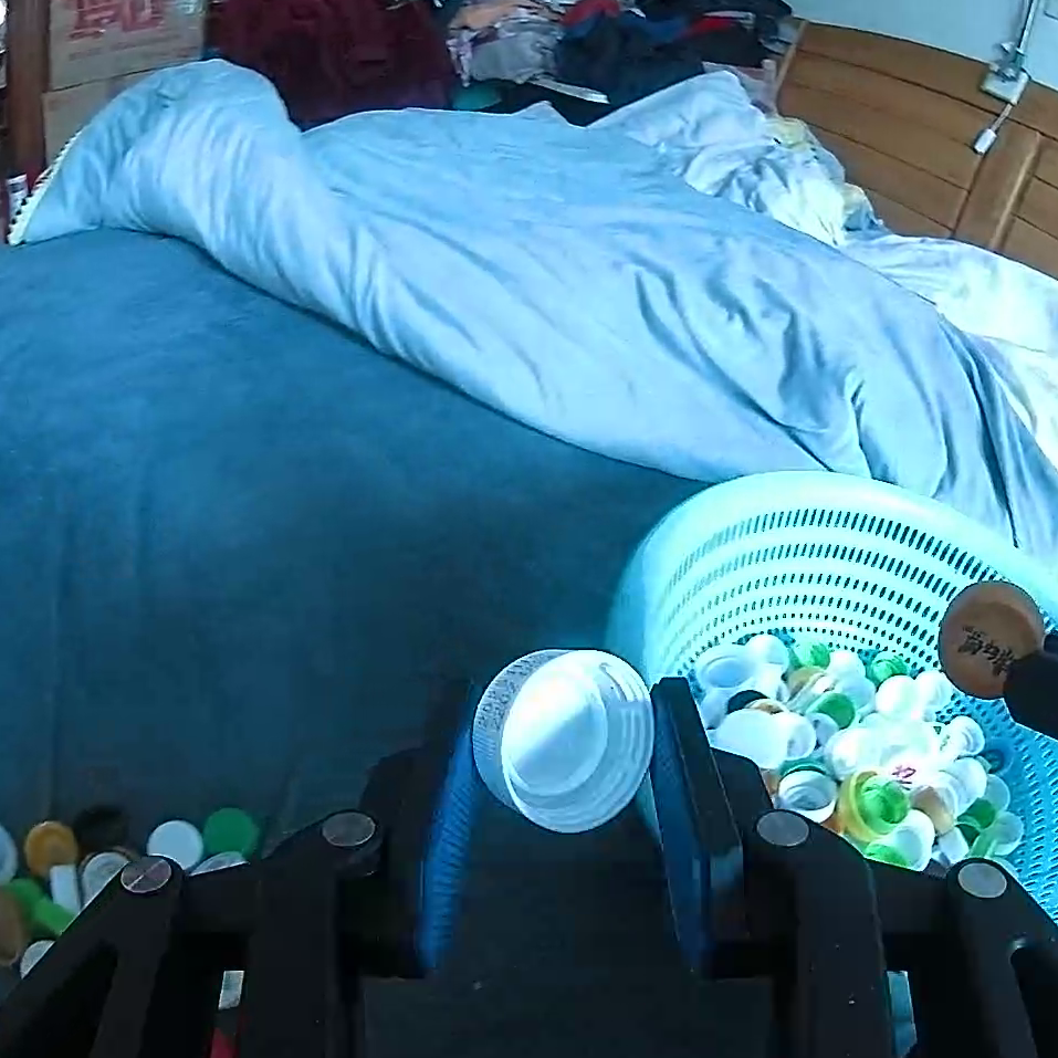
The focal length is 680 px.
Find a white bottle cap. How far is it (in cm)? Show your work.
Pixel: (567, 737)
Edges: (563, 649), (563, 833)
Span in the image = 833 − 649 = 184 px
Actual span ≈ 3.0 cm
Distance from the camera = focal length × actual span / span in the image = 680 × 3.0 / 184 = 11.1 cm
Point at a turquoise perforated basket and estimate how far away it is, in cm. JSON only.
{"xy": [779, 547], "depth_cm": 43.7}
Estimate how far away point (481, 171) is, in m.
0.97
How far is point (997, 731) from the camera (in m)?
0.40
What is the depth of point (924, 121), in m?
1.10
